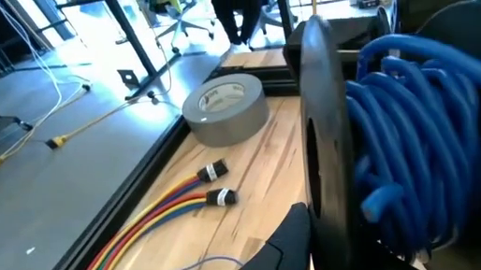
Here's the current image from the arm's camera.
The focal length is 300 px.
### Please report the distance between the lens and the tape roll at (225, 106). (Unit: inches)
19.1 in

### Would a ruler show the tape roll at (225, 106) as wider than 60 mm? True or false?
true

